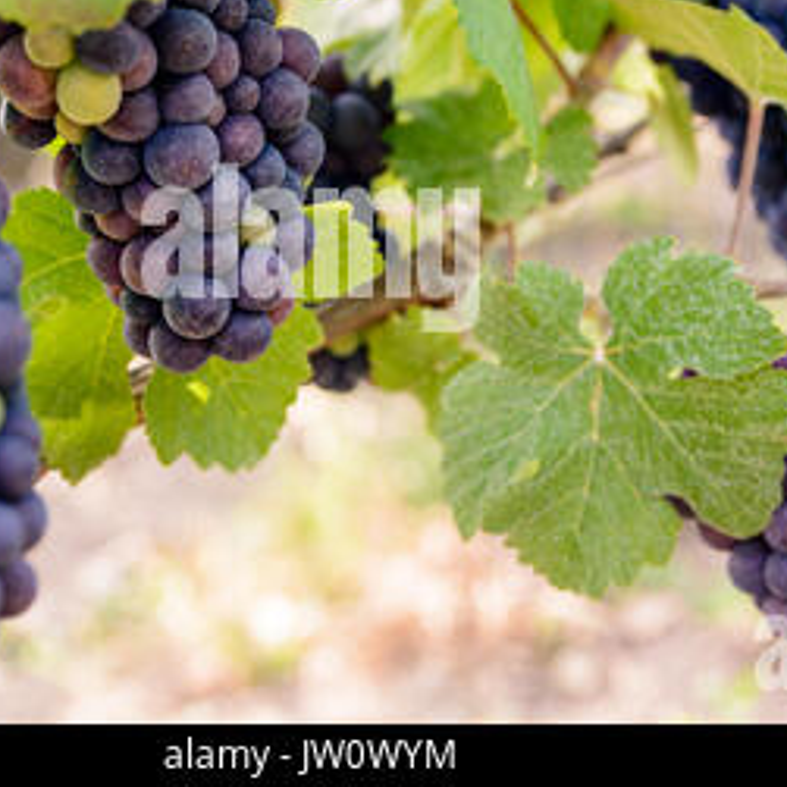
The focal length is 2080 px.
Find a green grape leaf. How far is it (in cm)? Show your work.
Location: (619, 415)
Opposite edges: (449, 500), (782, 337)
Apparent size = √((782 - 449)² + (500 - 337)²) = 371 px
True size ≈ 8.0 cm
Distance = focal length · true size / apparent size = 2080 · 8.0 / 371 = 44.9 cm
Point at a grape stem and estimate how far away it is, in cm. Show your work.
Location: (747, 174)
Opposite edges: (732, 255), (760, 98)
Apparent size = √((760 - 732)² + (255 - 98)²) = 159 px
True size ≈ 3.9 cm
Distance = focal length · true size / apparent size = 2080 · 3.9 / 159 = 51.0 cm
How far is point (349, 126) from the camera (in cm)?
53.8
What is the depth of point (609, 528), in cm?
44.7
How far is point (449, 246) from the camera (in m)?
0.539
